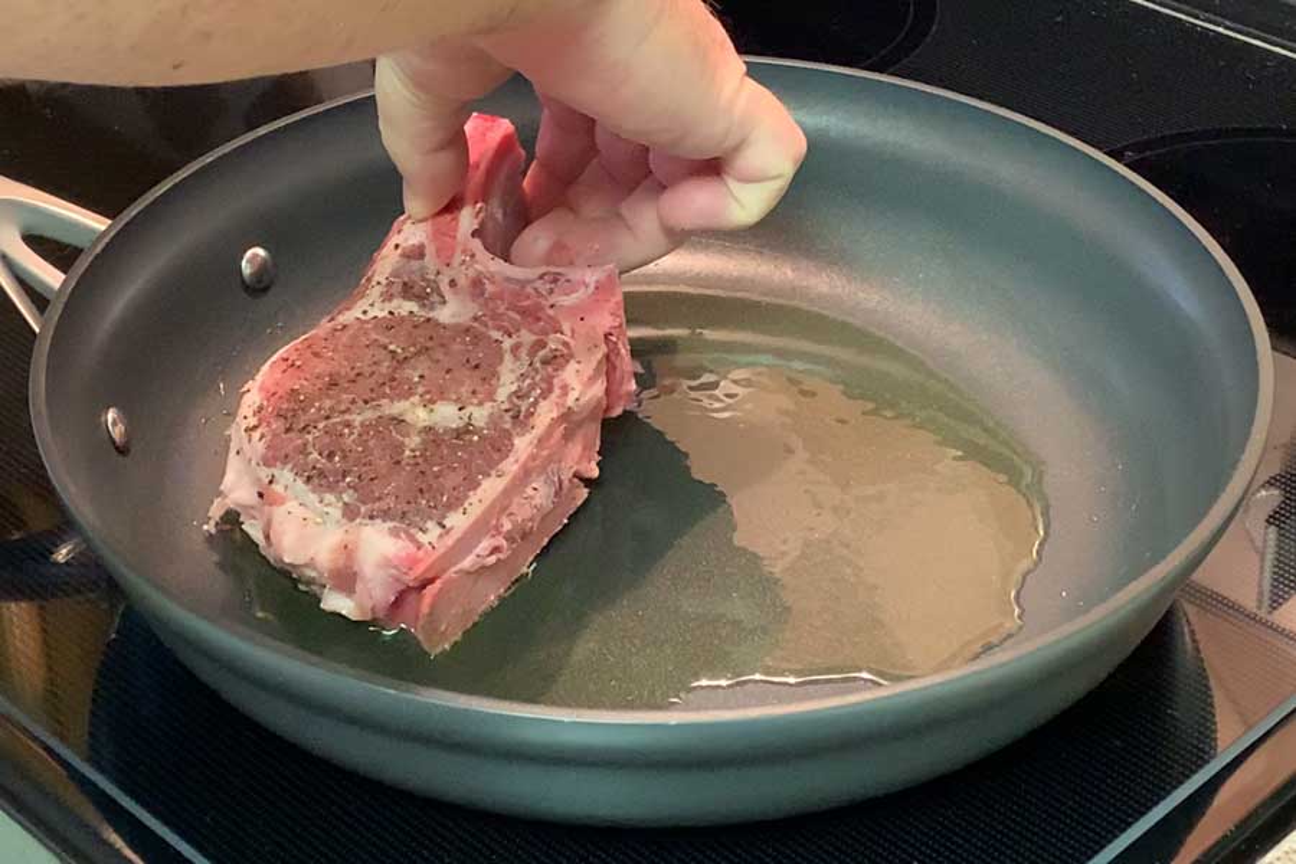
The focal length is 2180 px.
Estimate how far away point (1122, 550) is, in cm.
62.1
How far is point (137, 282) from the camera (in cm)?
65.9
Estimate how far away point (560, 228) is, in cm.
66.6
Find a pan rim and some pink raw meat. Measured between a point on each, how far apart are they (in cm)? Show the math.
Pan rim: at (677, 720), depth ≈ 48.8 cm
Pink raw meat: at (434, 414), depth ≈ 62.3 cm
Difference across the image ≈ 9.7 cm
Depth difference = 62.3 - 48.8 = 13.5 cm
Total distance = sqrt(difference across the image^2 + depth difference^2) = sqrt(9.7^2 + 13.5^2) = 16.6 cm
